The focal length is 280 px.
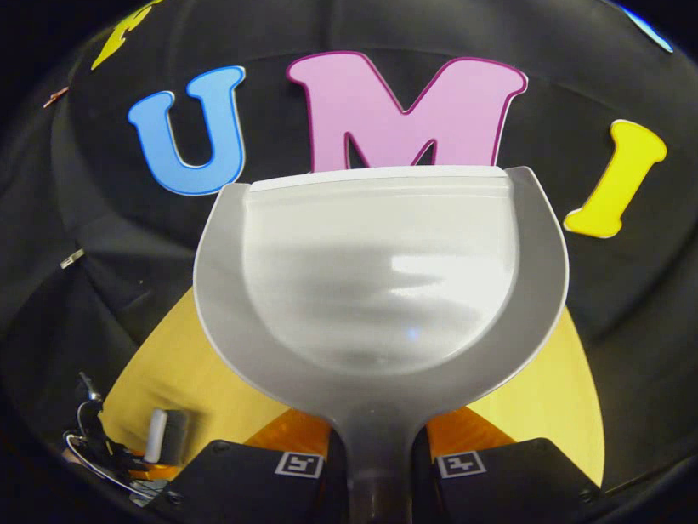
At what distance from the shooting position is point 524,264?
5.08 inches

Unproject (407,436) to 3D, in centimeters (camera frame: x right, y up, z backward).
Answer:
(2.0, -7.5, -8.1)

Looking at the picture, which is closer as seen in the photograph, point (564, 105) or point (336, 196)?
point (336, 196)

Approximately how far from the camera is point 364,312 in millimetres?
150

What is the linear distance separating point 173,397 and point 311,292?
1.215 ft

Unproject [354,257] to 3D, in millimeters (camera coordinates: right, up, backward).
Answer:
(3, 3, -161)

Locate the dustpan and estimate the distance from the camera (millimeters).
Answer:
[381,281], 154 millimeters

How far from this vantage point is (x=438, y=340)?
5.27 inches

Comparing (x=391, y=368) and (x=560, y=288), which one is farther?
(x=391, y=368)

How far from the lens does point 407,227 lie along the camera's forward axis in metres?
0.158

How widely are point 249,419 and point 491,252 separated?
0.352 meters

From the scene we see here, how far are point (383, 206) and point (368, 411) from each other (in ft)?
0.422

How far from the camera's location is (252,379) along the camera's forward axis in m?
0.103

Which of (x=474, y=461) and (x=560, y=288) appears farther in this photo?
(x=560, y=288)

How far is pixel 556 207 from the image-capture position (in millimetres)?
368

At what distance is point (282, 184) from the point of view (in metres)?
0.179

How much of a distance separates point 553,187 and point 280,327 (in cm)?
46.4

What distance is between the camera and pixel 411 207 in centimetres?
15.9
